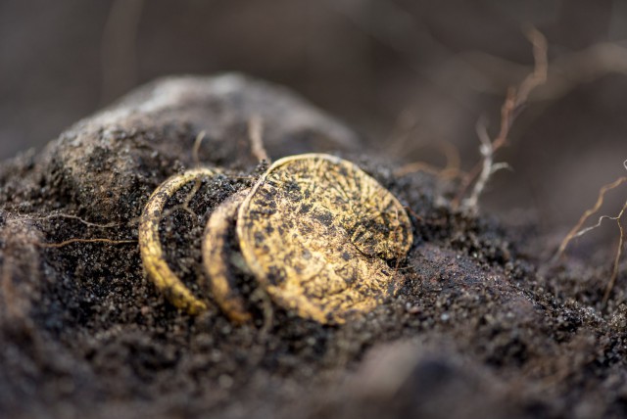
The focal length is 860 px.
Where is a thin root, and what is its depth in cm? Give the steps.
Position in the image: (506, 123)
Endpoints: (462, 206), (545, 39)
Size in pixels = √((545 − 462)² + (206 − 39)²) = 186 px
True size ≈ 2.3 cm
Distance = focal length × true size / size in pixels = 860 × 2.3 / 186 = 10.6 cm
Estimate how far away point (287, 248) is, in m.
0.081
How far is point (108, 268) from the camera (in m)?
0.084
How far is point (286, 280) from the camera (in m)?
0.079
